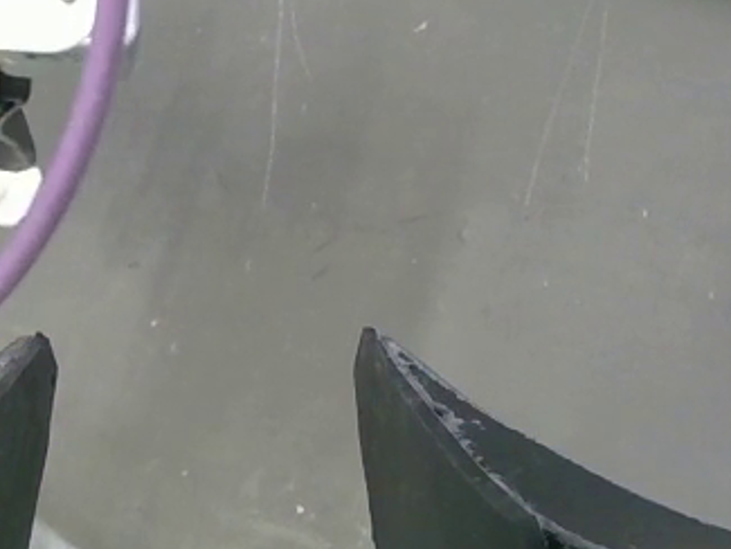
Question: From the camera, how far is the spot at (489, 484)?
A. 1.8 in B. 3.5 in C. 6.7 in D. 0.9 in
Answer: B

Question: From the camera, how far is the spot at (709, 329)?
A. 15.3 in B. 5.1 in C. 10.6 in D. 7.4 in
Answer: A

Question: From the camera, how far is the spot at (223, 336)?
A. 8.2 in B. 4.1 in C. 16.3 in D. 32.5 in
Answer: C

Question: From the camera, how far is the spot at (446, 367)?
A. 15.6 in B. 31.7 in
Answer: A

